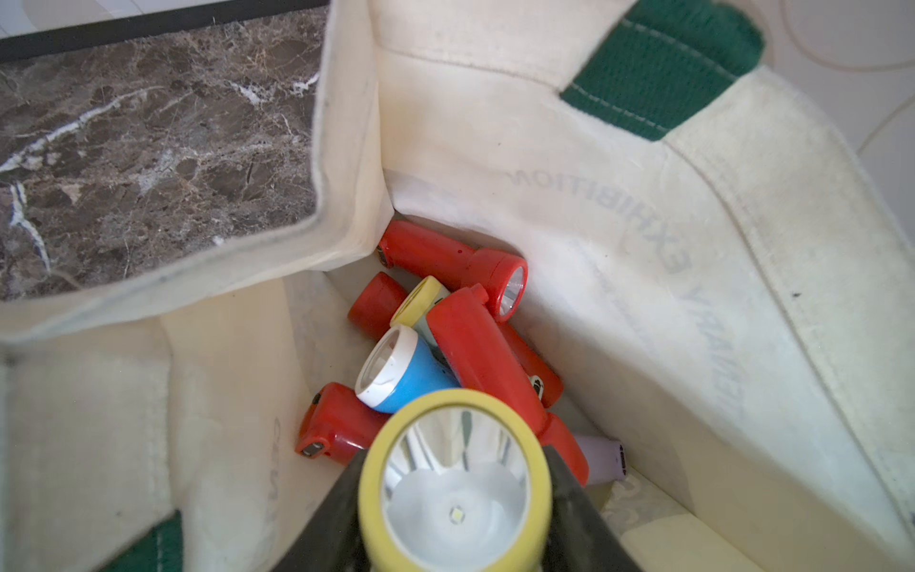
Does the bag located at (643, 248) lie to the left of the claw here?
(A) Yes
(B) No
(B)
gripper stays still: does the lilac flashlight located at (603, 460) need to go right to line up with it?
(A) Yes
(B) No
(B)
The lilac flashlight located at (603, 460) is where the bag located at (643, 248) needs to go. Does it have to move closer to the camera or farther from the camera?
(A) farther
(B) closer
(A)
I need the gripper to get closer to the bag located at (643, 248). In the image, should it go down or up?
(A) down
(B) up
(B)
